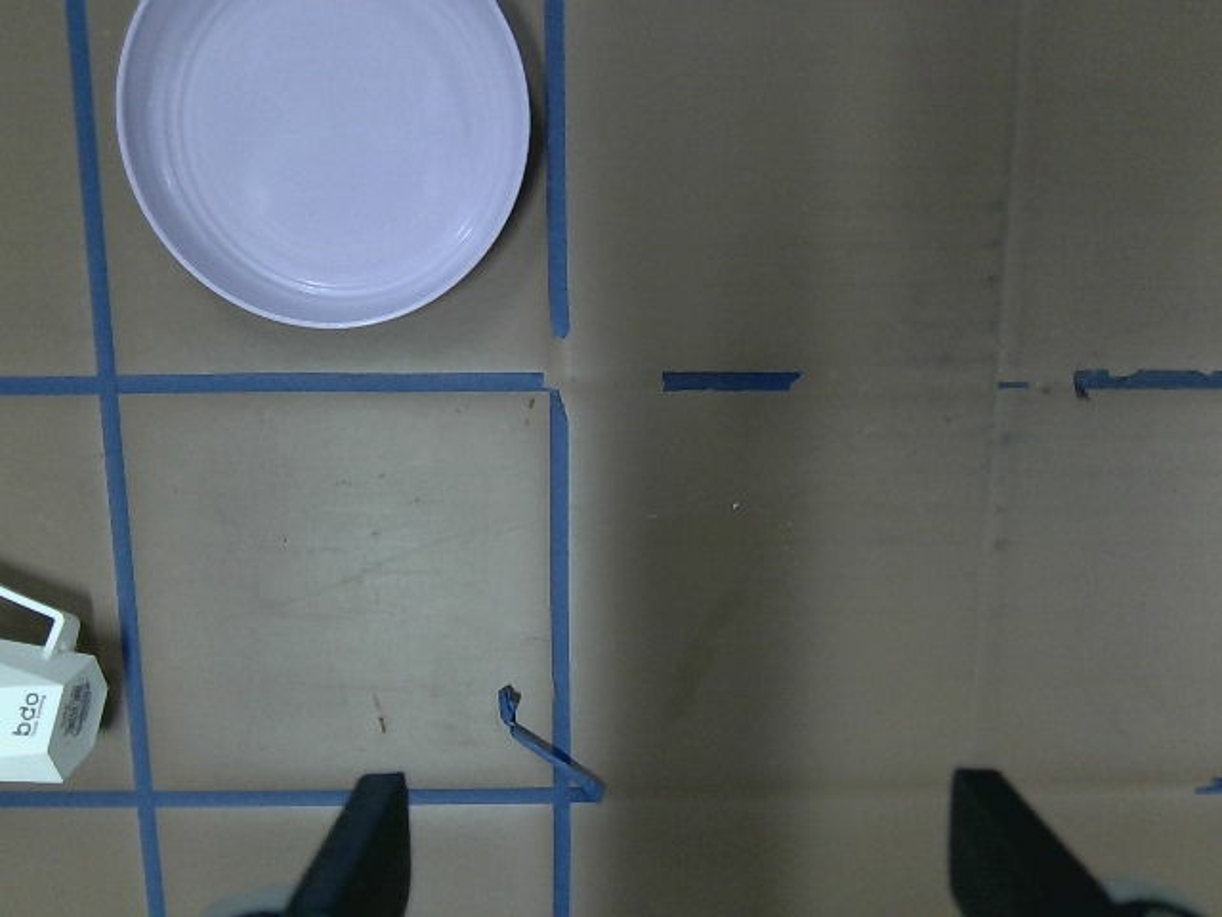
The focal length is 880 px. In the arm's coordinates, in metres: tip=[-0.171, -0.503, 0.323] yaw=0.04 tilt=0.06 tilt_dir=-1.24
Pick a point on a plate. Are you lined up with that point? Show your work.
Plate: at (325, 151)
Going straight down, the gripper lands at: (629, 472)
Error right in the picture ≈ -0.153 m
Error up in the picture ≈ 0.168 m
Picture right, in the arm's axes = (cos(yaw), sin(yaw)) = (cos(0.04), sin(0.04)) = (0.999, 0.040)
Picture up, in the arm's axes = (-sin(yaw), cos(yaw)) = (-0.040, 0.999)
Move = error right × picture right + error up × picture up = -0.153 × (0.999, 0.040) + 0.168 × (-0.040, 0.999) = (-0.160, 0.162) m
New position = tip + move = (-0.171, -0.503) + (-0.160, 0.162) = (-0.331, -0.341) m
Distance to move = √((-0.160)² + 0.162²) = 0.228 m
Lined up (within 0.02 m)? 0.228 ≥ 0.02, so no
